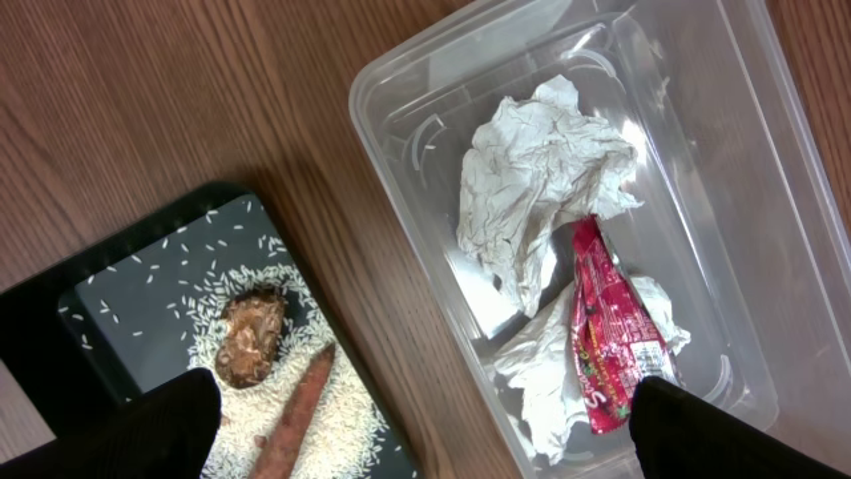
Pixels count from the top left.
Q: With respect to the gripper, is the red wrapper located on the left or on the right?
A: right
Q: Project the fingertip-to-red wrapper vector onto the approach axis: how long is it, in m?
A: 0.146 m
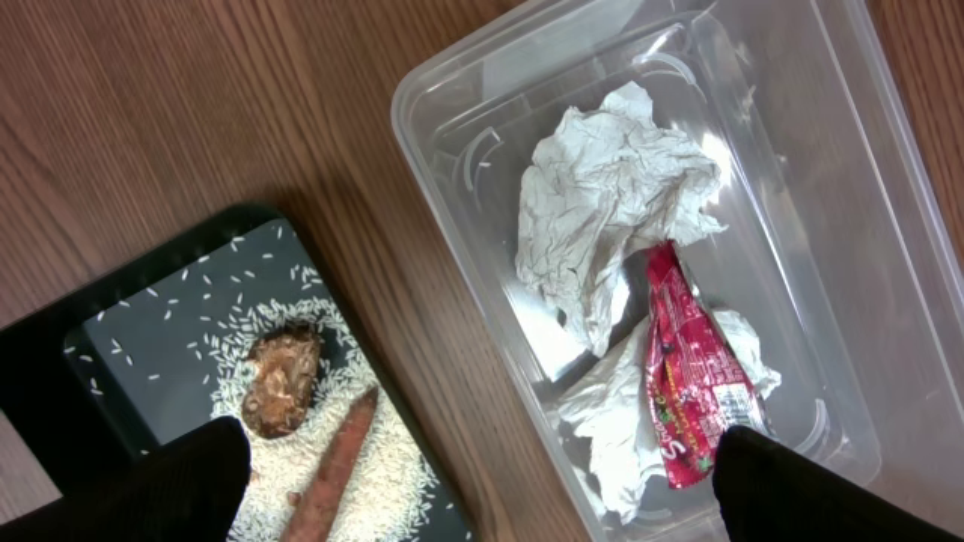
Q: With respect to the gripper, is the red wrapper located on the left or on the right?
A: right
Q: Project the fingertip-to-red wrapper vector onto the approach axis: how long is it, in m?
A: 0.145 m
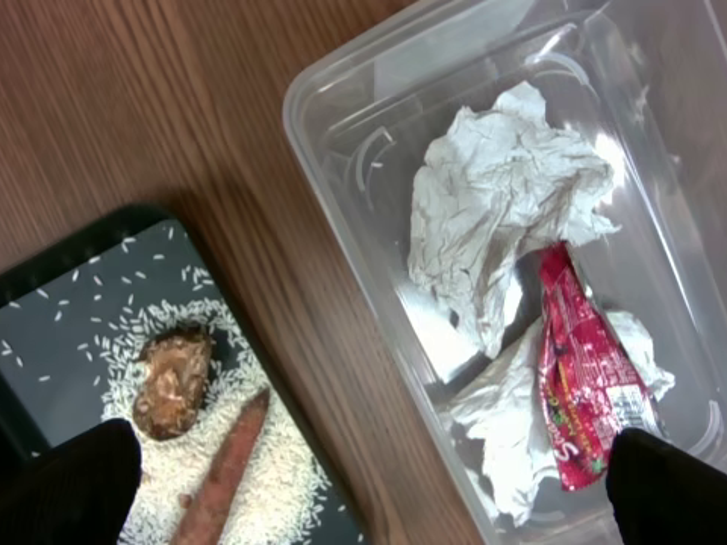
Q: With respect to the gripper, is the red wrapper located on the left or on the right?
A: right
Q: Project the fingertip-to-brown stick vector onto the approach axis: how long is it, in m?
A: 0.123 m
